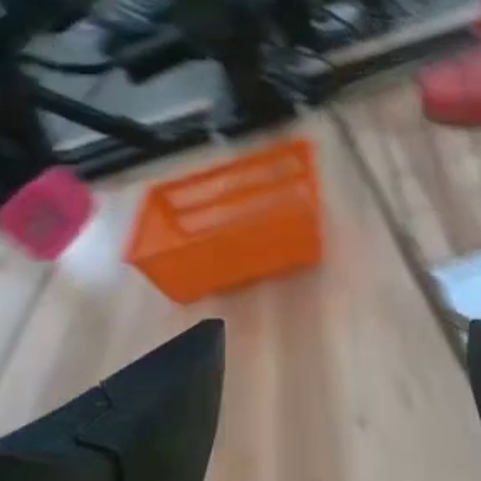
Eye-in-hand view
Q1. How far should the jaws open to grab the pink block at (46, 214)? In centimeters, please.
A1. 4.4 centimeters or so.

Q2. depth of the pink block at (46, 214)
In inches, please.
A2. Approximately 10.3 inches.

